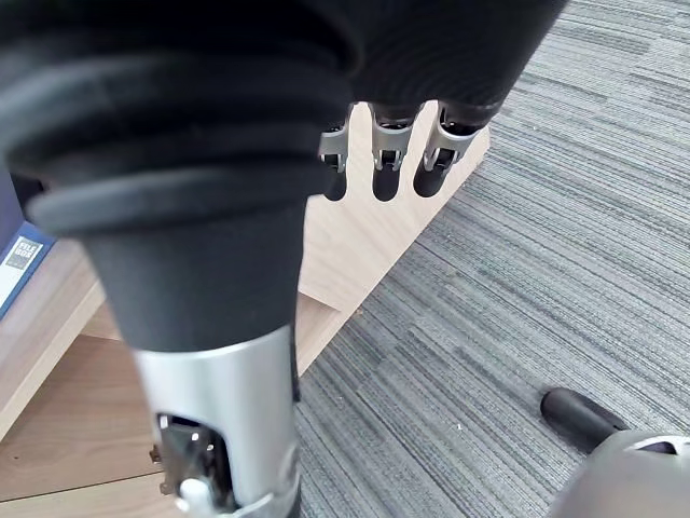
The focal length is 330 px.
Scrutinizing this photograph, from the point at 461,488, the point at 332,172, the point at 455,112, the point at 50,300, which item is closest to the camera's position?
the point at 332,172

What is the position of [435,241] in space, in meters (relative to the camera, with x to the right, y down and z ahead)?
(0.208, -0.065, 0.685)

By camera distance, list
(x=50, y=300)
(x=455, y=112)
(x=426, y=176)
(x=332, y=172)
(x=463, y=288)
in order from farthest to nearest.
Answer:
(x=463, y=288), (x=50, y=300), (x=426, y=176), (x=455, y=112), (x=332, y=172)

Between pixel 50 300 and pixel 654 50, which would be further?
pixel 654 50

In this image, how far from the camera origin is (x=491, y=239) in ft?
2.079

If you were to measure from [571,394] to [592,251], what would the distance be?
239 millimetres

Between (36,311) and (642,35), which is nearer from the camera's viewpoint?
(36,311)

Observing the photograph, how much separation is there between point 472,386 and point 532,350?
0.117 meters

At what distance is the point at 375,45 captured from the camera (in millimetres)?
58

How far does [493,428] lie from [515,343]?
0.147m

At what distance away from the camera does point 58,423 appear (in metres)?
0.486

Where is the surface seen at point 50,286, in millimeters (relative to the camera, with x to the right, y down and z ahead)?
(-336, 17, 379)

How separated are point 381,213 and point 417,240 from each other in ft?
0.515

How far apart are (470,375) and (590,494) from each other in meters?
0.361

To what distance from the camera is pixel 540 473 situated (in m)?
0.495

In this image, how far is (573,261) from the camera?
559mm

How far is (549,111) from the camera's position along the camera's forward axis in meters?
0.658

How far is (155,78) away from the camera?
4.2 cm

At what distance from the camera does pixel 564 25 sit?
695 mm

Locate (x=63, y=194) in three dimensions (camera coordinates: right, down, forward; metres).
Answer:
(-0.041, -0.012, 0.049)

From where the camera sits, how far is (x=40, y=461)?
43.1 cm

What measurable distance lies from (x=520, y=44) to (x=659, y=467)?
11.62 inches

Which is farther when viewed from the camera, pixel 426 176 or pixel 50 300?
pixel 50 300
